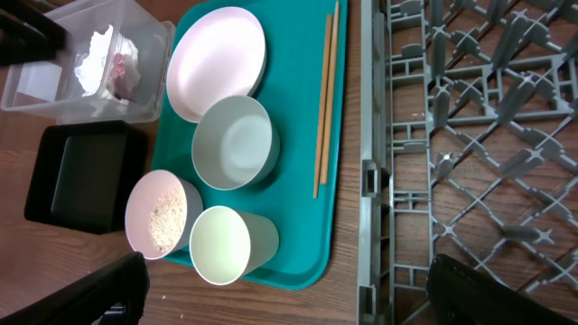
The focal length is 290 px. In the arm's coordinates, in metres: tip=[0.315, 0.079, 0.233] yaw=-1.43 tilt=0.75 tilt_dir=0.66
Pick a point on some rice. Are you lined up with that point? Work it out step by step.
Rice: at (167, 219)
Where the gripper would land if lowered vertically: (364, 242)
Offset right in the image ≈ -0.302 m
Offset up in the image ≈ 0.016 m
Image right, in the arm's axes = (cos(yaw), sin(yaw)) = (cos(-1.43), sin(-1.43)) = (0.140, -0.990)
Image up, in the arm's axes = (-sin(yaw), cos(yaw)) = (0.990, 0.140)
Move = offset right · image right + offset up · image up = -0.302 · (0.140, -0.990) + 0.016 · (0.990, 0.140) = (-0.026, 0.301) m
Target = tip + move = (0.315, 0.079) + (-0.026, 0.301) = (0.289, 0.380) m
Length of the move = √((-0.026)² + 0.301²) = 0.302 m
Lined up (within 0.02 m)? 0.302 ≥ 0.02, so no
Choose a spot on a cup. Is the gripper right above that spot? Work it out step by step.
Cup: at (233, 246)
Where the gripper would land if lowered vertically: (364, 242)
Offset right in the image ≈ -0.142 m
Offset up in the image ≈ -0.011 m
Image right, in the arm's axes = (cos(yaw), sin(yaw)) = (cos(-1.43), sin(-1.43)) = (0.140, -0.990)
Image up, in the arm's axes = (-sin(yaw), cos(yaw)) = (0.990, 0.140)
Move = offset right · image right + offset up · image up = -0.142 · (0.140, -0.990) + (-0.011) · (0.990, 0.140) = (-0.031, 0.139) m
Target = tip + move = (0.315, 0.079) + (-0.031, 0.139) = (0.284, 0.218) m
Length of the move = √((-0.031)² + 0.139²) = 0.142 m
Lined up (within 0.02 m)? 0.142 ≥ 0.02, so no
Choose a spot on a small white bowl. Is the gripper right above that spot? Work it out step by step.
Small white bowl: at (236, 139)
Where the gripper would land if lowered vertically: (364, 242)
Offset right in the image ≈ -0.189 m
Offset up in the image ≈ 0.127 m
Image right, in the arm's axes = (cos(yaw), sin(yaw)) = (cos(-1.43), sin(-1.43)) = (0.140, -0.990)
Image up, in the arm's axes = (-sin(yaw), cos(yaw)) = (0.990, 0.140)
Move = offset right · image right + offset up · image up = -0.189 · (0.140, -0.990) + 0.127 · (0.990, 0.140) = (0.099, 0.205) m
Target = tip + move = (0.315, 0.079) + (0.099, 0.205) = (0.414, 0.284) m
Length of the move = √(0.099² + 0.205²) = 0.228 m
Lined up (within 0.02 m)? 0.228 ≥ 0.02, so no
